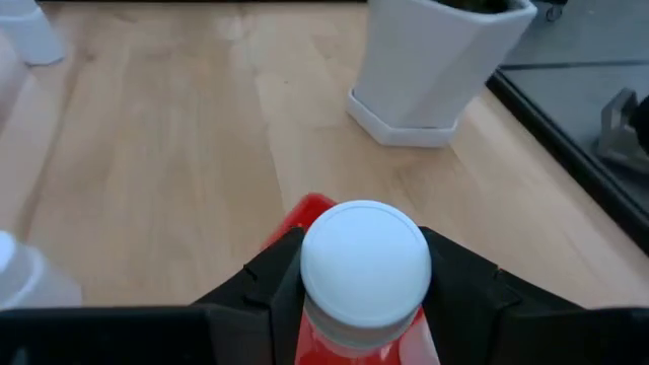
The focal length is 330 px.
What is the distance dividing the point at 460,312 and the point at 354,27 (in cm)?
51.1

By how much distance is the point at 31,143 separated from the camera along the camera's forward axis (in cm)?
29.1

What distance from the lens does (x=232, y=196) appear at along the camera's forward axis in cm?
27.9

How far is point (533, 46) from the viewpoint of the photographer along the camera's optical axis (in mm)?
2315

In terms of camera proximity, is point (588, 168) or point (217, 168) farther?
point (588, 168)

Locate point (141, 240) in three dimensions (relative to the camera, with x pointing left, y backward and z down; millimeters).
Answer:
(138, -244, 43)

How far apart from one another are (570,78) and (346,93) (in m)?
2.356

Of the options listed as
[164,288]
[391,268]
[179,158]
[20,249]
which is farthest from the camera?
[179,158]

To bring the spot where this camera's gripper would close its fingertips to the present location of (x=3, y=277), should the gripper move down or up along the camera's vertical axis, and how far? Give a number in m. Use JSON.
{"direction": "down", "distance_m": 0.025}

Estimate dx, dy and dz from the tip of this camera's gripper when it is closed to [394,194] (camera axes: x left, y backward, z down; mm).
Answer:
(-53, -192, -9)

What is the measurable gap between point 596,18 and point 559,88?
1.460 m

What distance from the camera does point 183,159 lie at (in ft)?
0.979

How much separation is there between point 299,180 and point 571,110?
2.136 metres

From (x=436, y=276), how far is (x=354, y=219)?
0.025 m

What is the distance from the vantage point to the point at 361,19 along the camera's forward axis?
526 mm

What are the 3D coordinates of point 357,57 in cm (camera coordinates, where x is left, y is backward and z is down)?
(-4.3, -44.9, -17.4)

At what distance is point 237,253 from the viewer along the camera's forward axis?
9.68 inches

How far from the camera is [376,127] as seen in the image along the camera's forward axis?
0.333 meters

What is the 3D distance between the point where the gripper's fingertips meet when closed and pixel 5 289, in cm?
17.2

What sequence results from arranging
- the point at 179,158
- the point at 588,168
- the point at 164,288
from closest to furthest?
the point at 164,288
the point at 179,158
the point at 588,168

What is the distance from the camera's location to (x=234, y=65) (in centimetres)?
40.3

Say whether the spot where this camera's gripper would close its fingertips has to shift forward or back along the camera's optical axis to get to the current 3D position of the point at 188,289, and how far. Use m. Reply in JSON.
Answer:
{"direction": "forward", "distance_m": 0.116}

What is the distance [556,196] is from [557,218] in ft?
0.100

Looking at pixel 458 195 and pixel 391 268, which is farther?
pixel 458 195

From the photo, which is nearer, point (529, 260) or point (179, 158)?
point (529, 260)

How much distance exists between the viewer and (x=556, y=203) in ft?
1.039

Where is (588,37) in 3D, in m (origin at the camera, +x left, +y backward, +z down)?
(-2.038, -2.514, -1.139)
